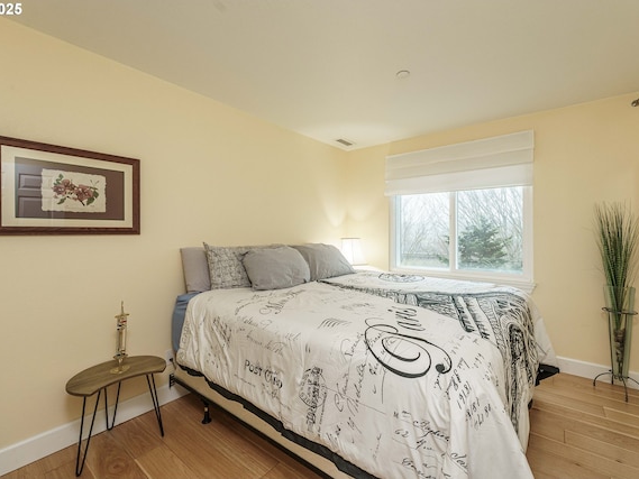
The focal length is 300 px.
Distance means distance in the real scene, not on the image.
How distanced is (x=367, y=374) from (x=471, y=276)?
2.49 metres

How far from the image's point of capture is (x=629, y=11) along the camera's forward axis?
1.49 m

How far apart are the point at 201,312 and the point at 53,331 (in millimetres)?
811

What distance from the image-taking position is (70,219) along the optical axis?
187 centimetres

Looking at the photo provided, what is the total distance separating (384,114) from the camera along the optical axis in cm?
286

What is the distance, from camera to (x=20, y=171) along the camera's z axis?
67.1 inches

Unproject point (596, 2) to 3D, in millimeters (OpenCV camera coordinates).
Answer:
(1385, -1181, 1440)

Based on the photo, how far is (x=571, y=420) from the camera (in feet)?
6.33

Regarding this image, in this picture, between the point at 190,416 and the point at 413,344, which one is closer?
the point at 413,344

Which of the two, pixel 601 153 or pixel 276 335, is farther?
pixel 601 153

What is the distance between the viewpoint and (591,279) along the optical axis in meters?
2.53

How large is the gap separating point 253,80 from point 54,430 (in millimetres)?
2573

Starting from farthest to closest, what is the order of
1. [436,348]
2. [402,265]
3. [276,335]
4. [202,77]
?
[402,265] → [202,77] → [276,335] → [436,348]

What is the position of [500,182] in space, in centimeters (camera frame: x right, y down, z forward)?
(182, -57, 293)

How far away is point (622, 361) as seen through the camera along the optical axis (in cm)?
229

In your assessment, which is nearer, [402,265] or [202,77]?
[202,77]

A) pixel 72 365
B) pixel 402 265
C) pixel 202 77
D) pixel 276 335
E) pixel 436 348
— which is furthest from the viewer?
pixel 402 265

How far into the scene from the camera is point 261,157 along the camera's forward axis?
119 inches

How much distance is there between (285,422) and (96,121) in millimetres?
2143

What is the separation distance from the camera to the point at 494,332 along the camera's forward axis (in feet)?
4.36

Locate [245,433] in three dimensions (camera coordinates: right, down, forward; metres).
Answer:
(-0.46, 1.22, 1.89)

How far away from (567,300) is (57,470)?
3.84m

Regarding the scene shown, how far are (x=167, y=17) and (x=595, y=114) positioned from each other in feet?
10.8
